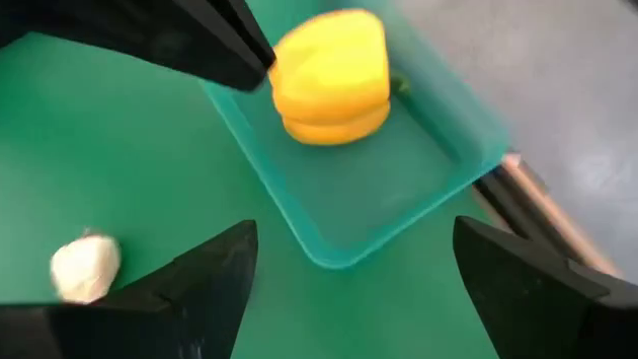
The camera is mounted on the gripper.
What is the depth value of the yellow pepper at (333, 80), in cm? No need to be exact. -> 19 centimeters.
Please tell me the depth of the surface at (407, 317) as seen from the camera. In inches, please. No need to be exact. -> 9 inches.
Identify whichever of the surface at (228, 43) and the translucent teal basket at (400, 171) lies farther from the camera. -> The translucent teal basket at (400, 171).
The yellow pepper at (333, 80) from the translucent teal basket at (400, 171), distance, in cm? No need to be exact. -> 9 centimeters.
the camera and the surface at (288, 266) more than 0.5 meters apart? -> No.
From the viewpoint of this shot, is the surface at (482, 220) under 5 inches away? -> No.
